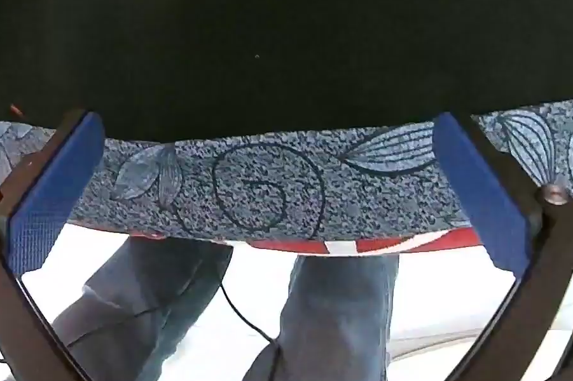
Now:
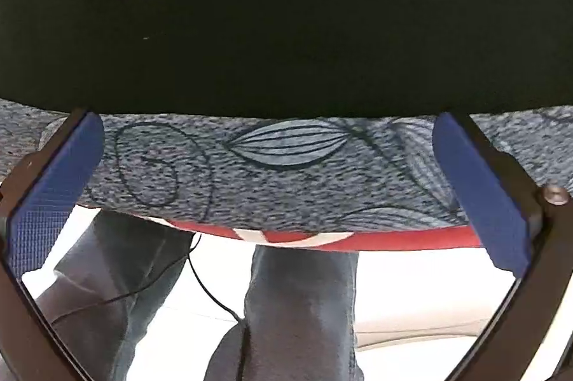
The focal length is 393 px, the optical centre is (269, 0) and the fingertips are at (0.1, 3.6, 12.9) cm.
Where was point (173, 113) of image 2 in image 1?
[280, 131]
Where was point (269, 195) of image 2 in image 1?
[383, 202]
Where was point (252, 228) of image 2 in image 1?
[355, 238]
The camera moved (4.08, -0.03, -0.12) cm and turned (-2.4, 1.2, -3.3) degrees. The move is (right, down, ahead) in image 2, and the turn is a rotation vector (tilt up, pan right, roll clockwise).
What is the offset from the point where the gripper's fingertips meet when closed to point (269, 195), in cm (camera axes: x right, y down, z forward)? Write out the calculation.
Same point in image 1: (383, 202)
Lens distortion: too large to triangulate
Depth by eye ≈ 15.5 cm
Right of the camera ≈ 0.0 cm
Down from the camera ≈ 8.5 cm
From the fingertips = (right, down, depth) − fingertips = (0.0, 8.5, 15.5) − (0.1, 3.6, 12.9) = (-0.1, 4.9, 2.6) cm
Between the fingers? no
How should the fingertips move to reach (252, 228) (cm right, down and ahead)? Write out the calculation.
Same point in image 1: (355, 238)
Lens distortion: too large to triangulate
Depth by eye ≈ 15.7 cm
Right of the camera ≈ -0.8 cm
Down from the camera ≈ 10.4 cm
From the fingertips = (right, down, depth) − fingertips = (-0.8, 10.4, 15.7) − (0.1, 3.6, 12.9) = (-0.9, 6.8, 2.8) cm
Between the fingers? no
